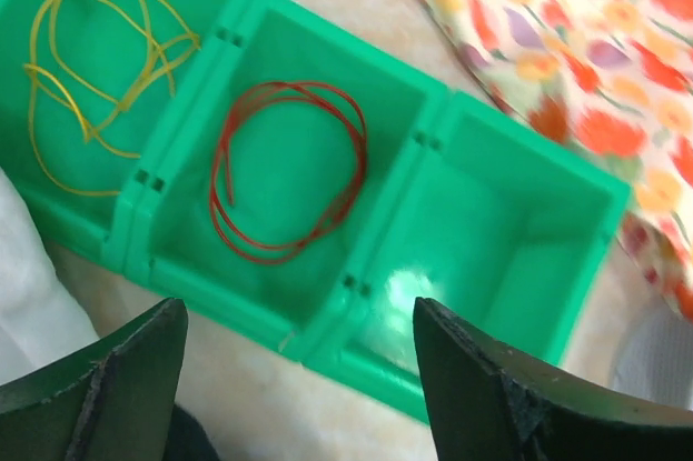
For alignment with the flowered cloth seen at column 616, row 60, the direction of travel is right.
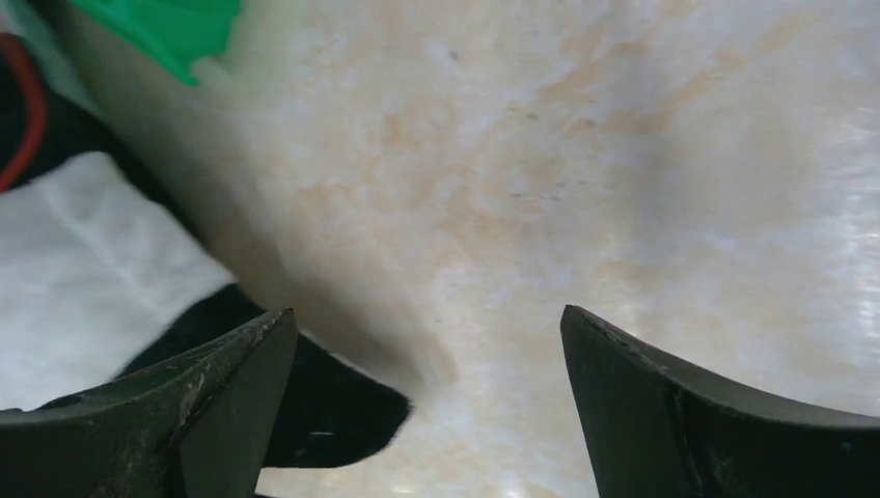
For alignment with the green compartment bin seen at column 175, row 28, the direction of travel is left.
